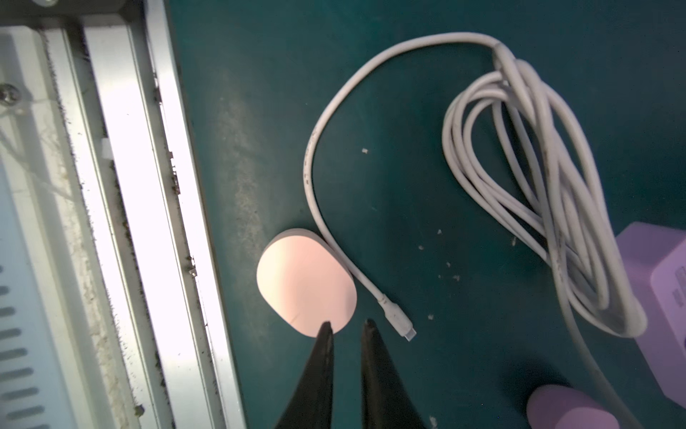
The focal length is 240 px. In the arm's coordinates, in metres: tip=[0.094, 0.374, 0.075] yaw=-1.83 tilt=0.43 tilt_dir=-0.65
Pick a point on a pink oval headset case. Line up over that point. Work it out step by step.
Pink oval headset case: at (305, 281)
Spot straight below the gripper: (340, 295)
Error right in the image ≈ -0.020 m
Error up in the image ≈ 0.008 m
Image right, in the arm's axes = (cos(yaw), sin(yaw)) = (cos(-1.83), sin(-1.83)) = (-0.256, -0.967)
Image up, in the arm's axes = (-sin(yaw), cos(yaw)) = (0.967, -0.256)
Move = error right × image right + error up × image up = -0.020 × (-0.256, -0.967) + 0.008 × (0.967, -0.256) = (0.013, 0.017) m
New position = tip + move = (0.094, 0.374) + (0.013, 0.017) = (0.107, 0.391) m
Length of the move = √(0.013² + 0.017²) = 0.021 m
Lined up already (within 0.02 m)? 0.021 ≥ 0.02, so no
